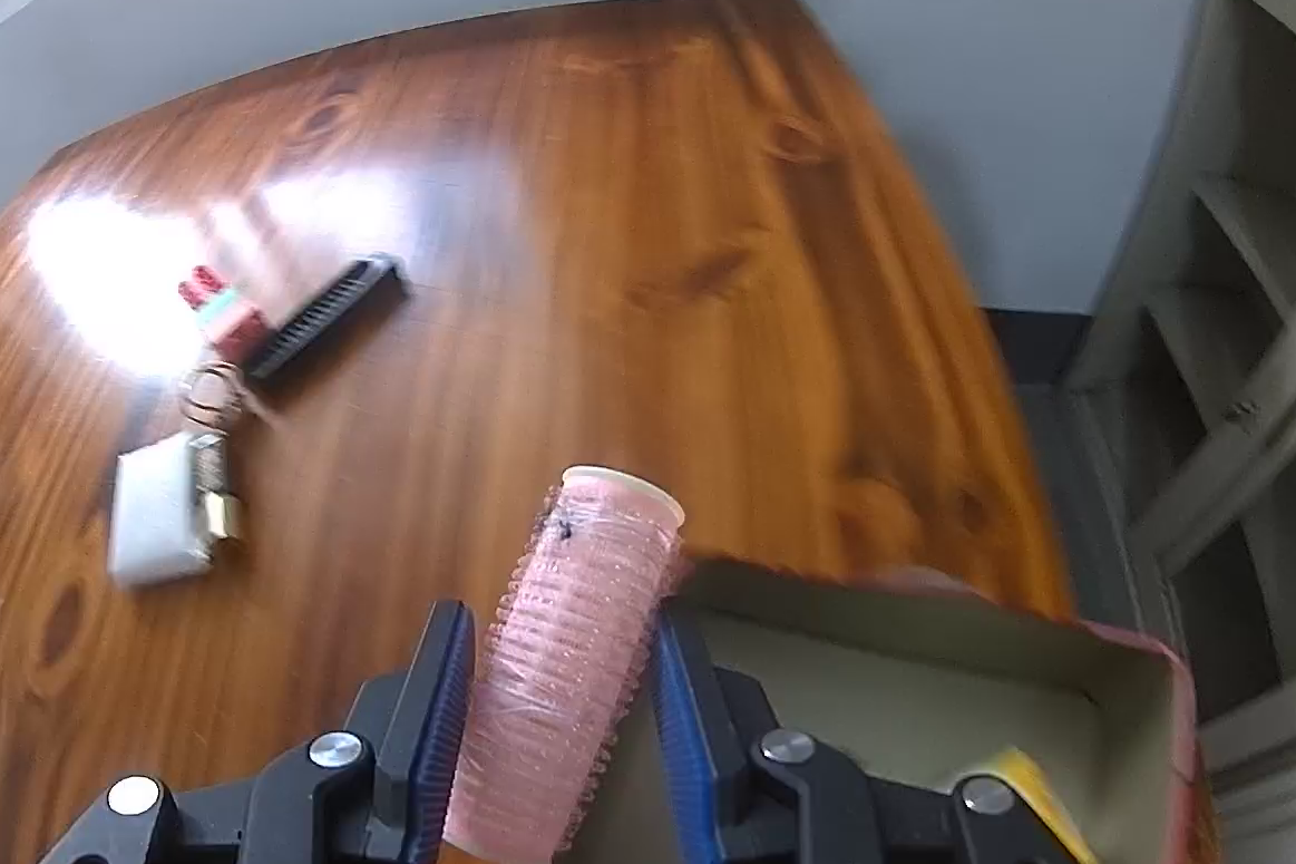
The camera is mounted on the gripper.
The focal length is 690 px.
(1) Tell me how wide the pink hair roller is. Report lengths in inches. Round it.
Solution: 1
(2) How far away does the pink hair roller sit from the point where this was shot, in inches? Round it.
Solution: 4
